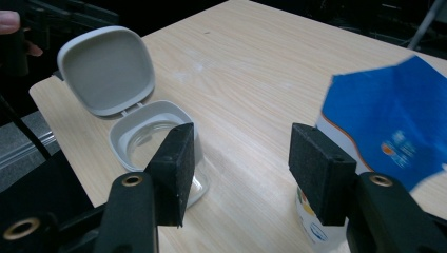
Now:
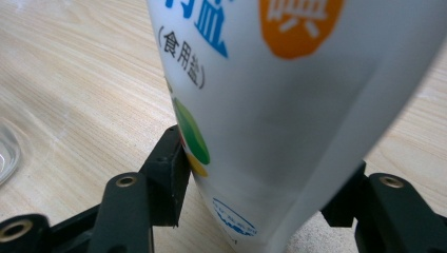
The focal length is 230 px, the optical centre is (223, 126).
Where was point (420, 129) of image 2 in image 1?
[434, 198]
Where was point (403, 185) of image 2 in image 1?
on the gripper
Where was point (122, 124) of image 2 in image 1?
[252, 170]
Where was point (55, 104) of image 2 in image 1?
[216, 153]
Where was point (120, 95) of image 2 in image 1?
[248, 151]
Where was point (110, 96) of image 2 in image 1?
[243, 151]
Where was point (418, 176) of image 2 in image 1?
hidden
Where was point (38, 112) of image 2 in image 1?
[209, 157]
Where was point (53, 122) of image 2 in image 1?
[217, 164]
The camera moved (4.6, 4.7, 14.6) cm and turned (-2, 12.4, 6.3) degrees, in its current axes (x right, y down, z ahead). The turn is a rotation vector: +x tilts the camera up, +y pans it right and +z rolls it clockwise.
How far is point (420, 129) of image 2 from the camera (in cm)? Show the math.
Same point in image 1: (434, 198)
Lens distortion: small
Corrected for the turn = (434, 198) rotated by (2, -12.4, -6.3) degrees = (360, 162)
Shift in x = 360 - 420 = -60 px
Pixels from centre = 360 - 223 = 137 px
Depth = (focal length * move right - pixels from centre * move ahead) / shift = (230 * 4.6 - 137 * 14.6) / (-60) = (1058 - 2000.2) / (-60) = -942.2 / (-60) = 15.7 cm
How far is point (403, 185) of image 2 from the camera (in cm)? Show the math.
Same point in image 1: it moves with the camera, so can't triangulate
Depth by eye ≈ 6.6 cm
